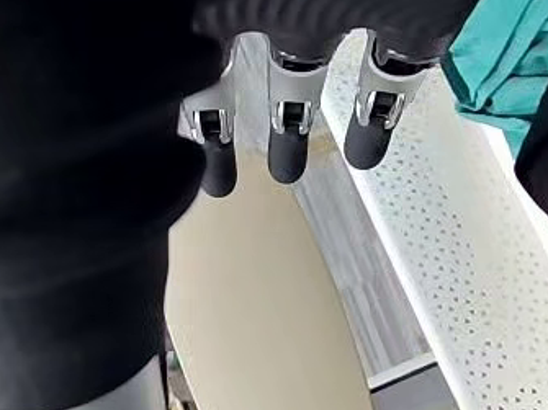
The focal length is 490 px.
**Question:** What's farther from the viewpoint: the spot at pixel (208, 10) or the basket wall seen at (494, 320)?
**Answer:** basket wall seen at (494, 320)

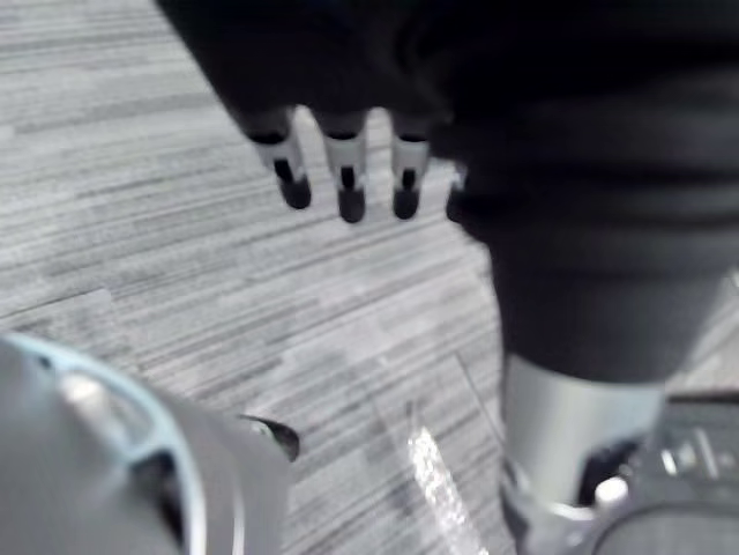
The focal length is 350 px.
**Question:** What's farther from the viewpoint: the grey striped floor seen at (173, 266) or the spot at pixel (471, 193)?
**Answer:** grey striped floor seen at (173, 266)

